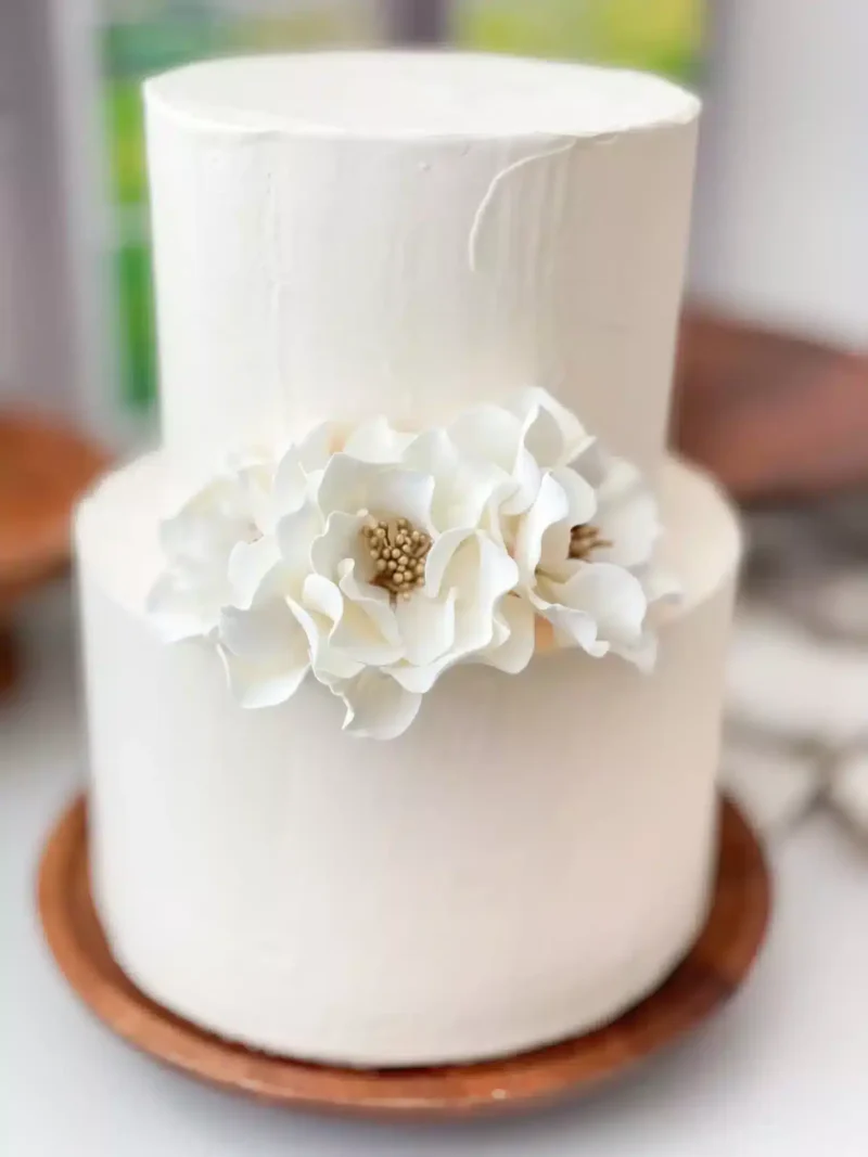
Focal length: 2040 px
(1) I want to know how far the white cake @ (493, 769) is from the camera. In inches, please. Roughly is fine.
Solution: 24 in, roughly.
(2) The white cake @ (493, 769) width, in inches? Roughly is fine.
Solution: My estimate is 8 in.
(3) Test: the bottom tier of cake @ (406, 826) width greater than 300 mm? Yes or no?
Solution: no
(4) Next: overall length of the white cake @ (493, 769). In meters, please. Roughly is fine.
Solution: Best guess, 0.30 m.
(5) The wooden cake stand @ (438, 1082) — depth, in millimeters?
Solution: The depth is 631 mm.
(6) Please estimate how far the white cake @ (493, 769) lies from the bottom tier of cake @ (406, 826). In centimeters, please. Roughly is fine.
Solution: Approximately 3 cm.
